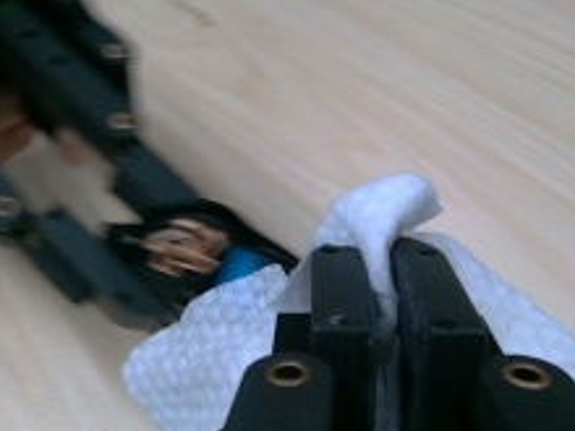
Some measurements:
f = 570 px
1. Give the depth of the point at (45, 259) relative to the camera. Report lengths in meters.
0.15 meters
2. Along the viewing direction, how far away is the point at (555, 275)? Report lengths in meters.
0.19 meters
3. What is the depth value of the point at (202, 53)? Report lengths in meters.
0.30 meters
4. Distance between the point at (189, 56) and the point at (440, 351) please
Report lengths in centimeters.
26 centimeters
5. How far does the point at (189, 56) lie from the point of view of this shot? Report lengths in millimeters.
302 millimeters
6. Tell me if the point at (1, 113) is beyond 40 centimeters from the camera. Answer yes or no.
No
